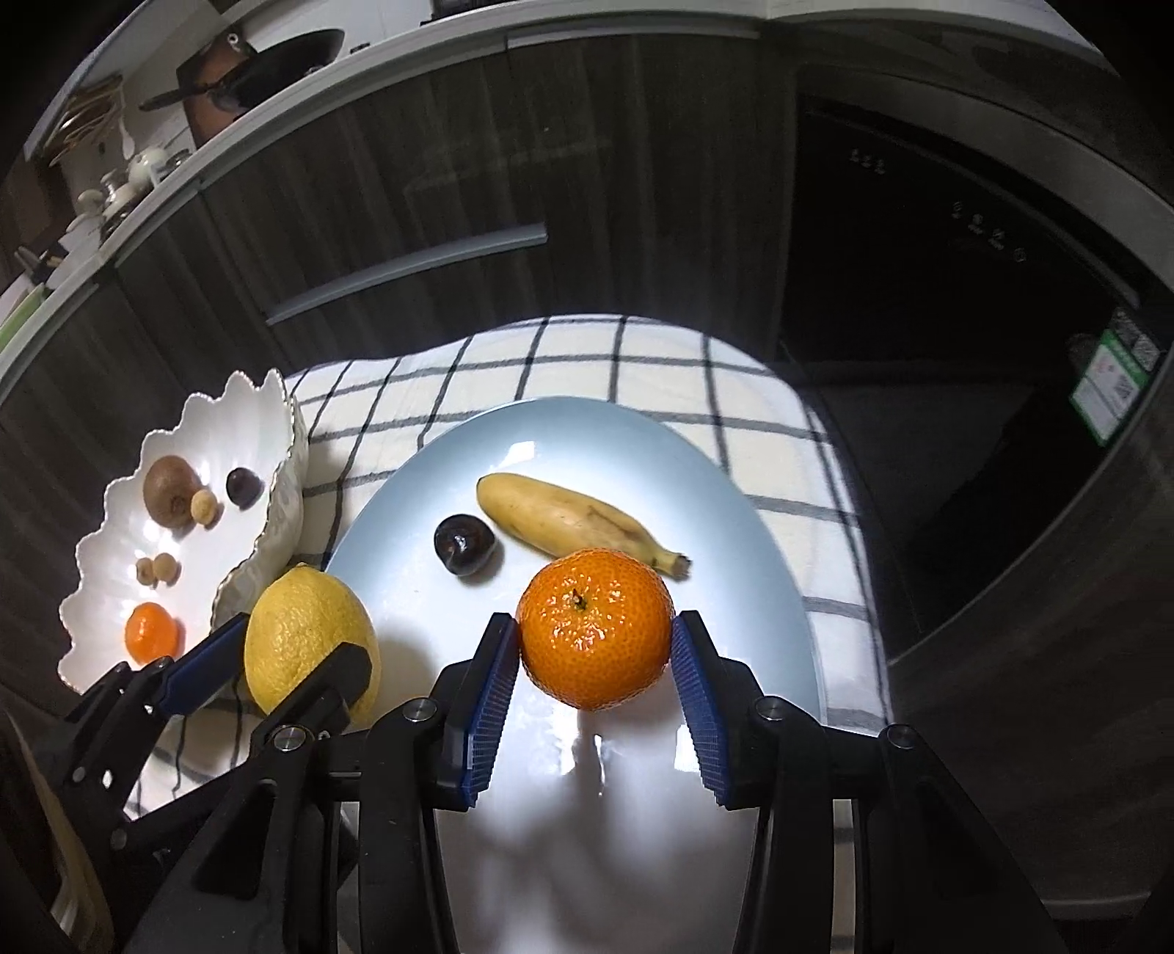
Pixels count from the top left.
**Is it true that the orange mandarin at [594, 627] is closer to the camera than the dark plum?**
yes

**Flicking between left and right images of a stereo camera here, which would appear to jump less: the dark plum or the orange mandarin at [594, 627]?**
the dark plum

